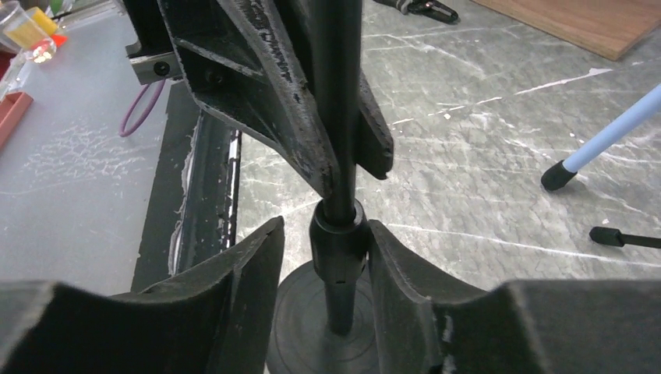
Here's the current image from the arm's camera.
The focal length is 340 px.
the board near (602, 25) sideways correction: 0.303 meters to the right
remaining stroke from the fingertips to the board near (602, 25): 0.299 meters
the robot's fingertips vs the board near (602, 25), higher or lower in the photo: lower
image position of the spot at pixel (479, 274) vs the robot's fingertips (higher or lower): lower
